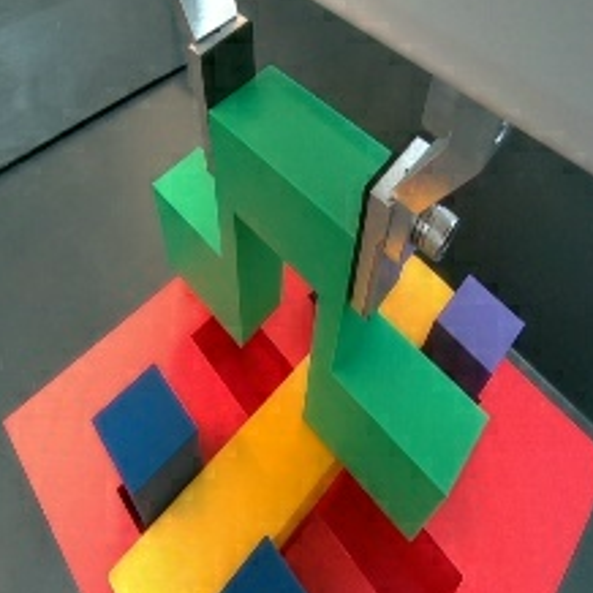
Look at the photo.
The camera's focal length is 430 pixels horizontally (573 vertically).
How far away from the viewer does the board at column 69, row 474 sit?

About 202 mm from the camera.

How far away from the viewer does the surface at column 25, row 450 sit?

About 205 mm from the camera.

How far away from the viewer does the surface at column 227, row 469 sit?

About 183 mm from the camera.

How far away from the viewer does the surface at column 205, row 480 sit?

About 180 mm from the camera.

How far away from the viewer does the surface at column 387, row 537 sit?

About 242 mm from the camera.

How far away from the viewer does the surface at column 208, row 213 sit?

About 200 mm from the camera.

